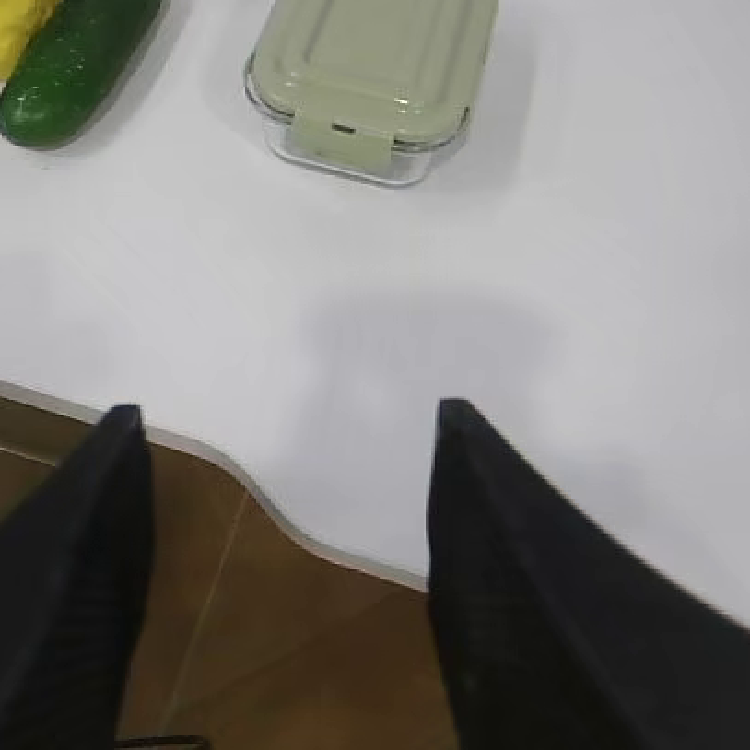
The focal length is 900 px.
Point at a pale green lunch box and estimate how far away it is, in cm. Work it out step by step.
Pixel: (371, 54)
Edges: (264, 28), (477, 81)
Span in pixels = sqrt((477 - 264)^2 + (81 - 28)^2) = 219 px
Actual span: about 10.7 cm
Depth = focal length * actual span / span in pixels = 900 * 10.7 / 219 = 44.0 cm
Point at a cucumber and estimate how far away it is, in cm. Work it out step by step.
Pixel: (72, 63)
Edges: (54, 15), (125, 69)
Span in pixels = sqrt((125 - 54)^2 + (69 - 15)^2) = 89 px
Actual span: about 4.3 cm
Depth = focal length * actual span / span in pixels = 900 * 4.3 / 89 = 43.5 cm
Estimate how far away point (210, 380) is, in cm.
40.0
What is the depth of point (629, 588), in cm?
7.7
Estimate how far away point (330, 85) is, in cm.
42.5
